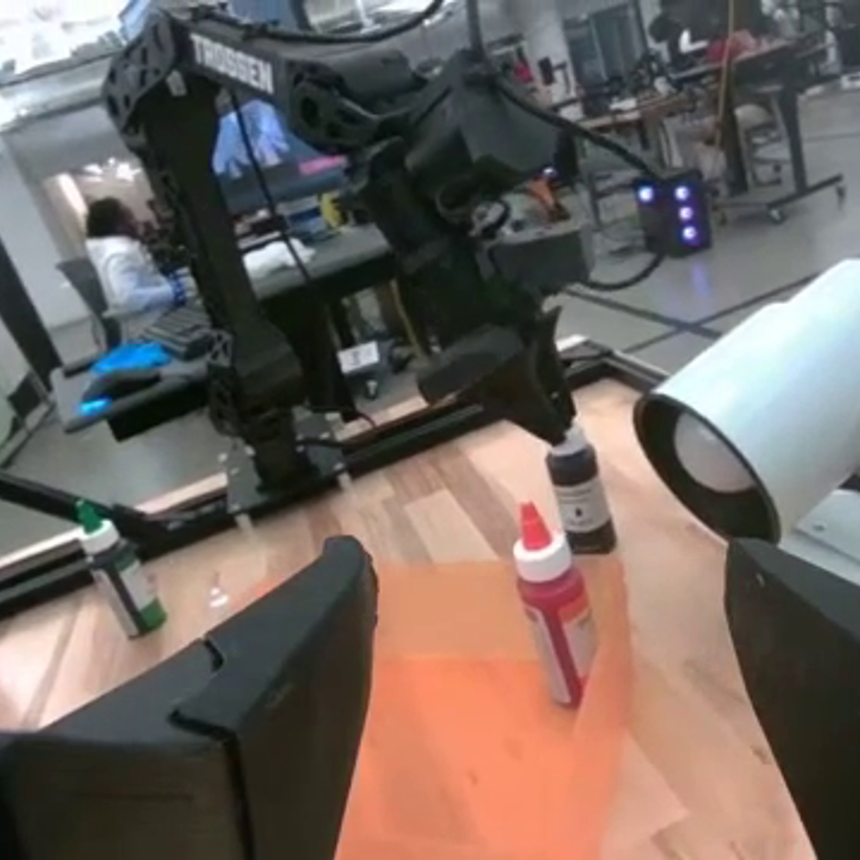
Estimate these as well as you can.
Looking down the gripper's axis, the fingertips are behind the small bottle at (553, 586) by 9.7 in.
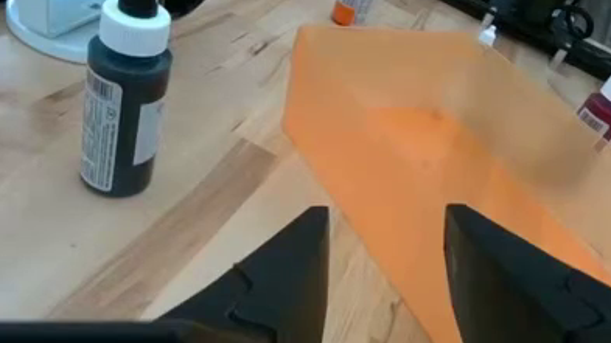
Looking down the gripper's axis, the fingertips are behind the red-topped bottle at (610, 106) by 10.5 in.
